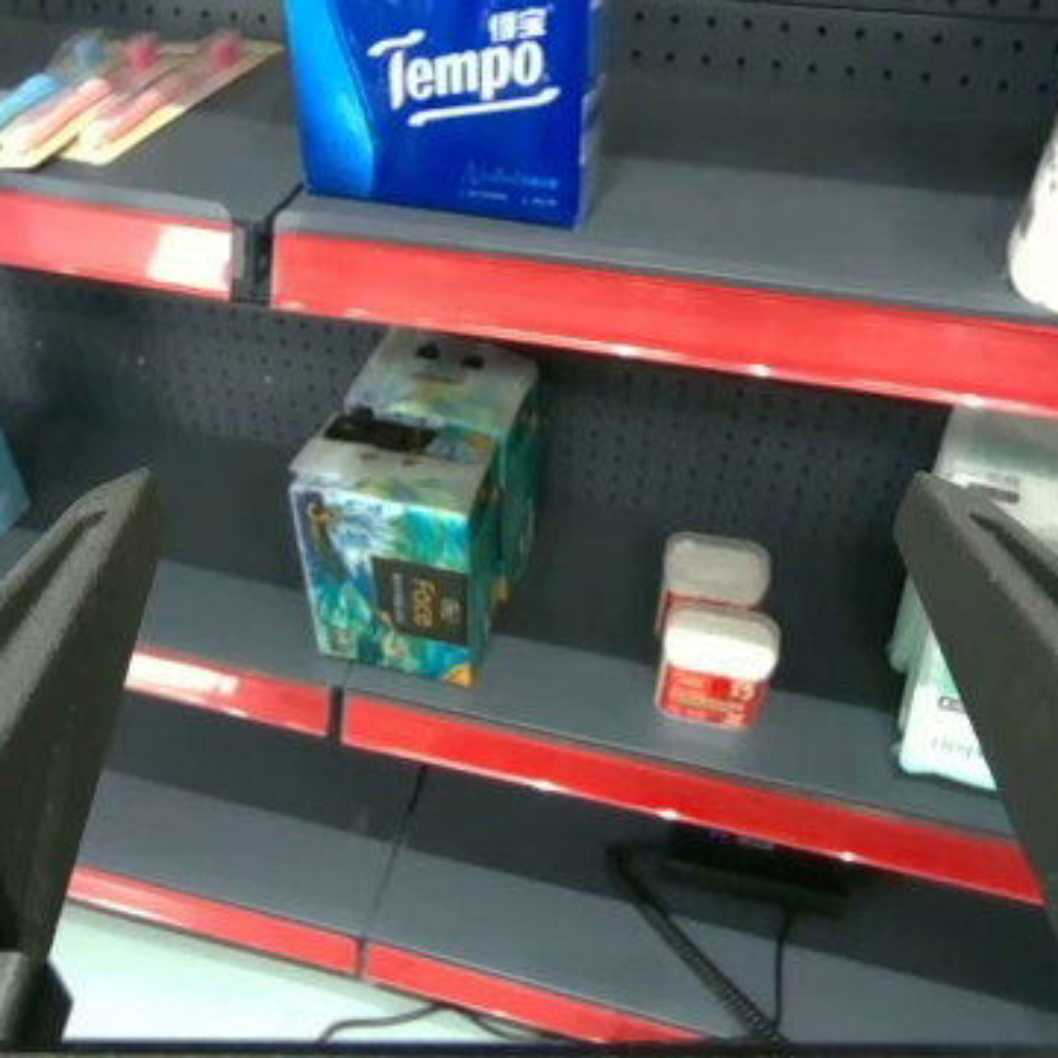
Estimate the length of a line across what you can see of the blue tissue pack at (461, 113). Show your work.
Physical size ≈ 15.8 cm
Opposite edges: (298, 113), (601, 113)
Size in the image = 601 − 298 = 303 px
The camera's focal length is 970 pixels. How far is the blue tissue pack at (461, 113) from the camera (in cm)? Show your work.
Depth = focal length × physical size ÷ size in the image = 970 × 15.8 ÷ 303 = 50.6 cm
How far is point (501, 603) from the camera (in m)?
0.812
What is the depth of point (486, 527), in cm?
70.7
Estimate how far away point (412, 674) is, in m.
0.765
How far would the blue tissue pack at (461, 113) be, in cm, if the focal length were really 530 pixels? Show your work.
Depth = focal length × physical size ÷ size in the image = 530 × 15.8 ÷ 303 = 27.6 cm
